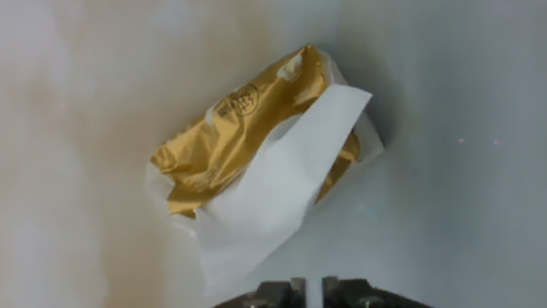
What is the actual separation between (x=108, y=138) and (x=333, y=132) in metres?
0.192

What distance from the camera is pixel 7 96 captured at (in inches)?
17.06

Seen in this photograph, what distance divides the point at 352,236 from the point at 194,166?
0.401 ft

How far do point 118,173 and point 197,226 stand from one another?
89 millimetres

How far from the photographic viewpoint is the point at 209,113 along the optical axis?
0.405 meters

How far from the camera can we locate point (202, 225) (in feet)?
1.230

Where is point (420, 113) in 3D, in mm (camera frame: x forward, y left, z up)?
(414, -103, 28)

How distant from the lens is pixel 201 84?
1.387ft

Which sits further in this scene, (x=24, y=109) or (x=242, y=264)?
(x=24, y=109)

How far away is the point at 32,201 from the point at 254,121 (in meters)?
0.172

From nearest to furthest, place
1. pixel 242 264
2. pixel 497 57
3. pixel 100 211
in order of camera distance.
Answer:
pixel 242 264 < pixel 497 57 < pixel 100 211

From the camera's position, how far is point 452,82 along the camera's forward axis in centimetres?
41.0

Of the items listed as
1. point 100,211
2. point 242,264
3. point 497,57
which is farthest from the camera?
point 100,211

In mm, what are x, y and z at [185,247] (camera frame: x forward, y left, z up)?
(439, 62, -66)

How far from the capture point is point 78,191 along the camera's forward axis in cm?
43.9

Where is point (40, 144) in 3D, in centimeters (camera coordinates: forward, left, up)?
(43.6, 16.2, 0.7)

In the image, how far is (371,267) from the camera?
43.1 cm

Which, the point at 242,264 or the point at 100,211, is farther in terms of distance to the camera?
the point at 100,211

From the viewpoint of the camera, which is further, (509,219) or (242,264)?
(509,219)

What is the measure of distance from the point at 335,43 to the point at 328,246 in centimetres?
14.5

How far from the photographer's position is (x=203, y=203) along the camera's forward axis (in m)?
0.388

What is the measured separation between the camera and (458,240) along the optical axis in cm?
42.4

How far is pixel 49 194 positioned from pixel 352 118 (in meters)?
0.244
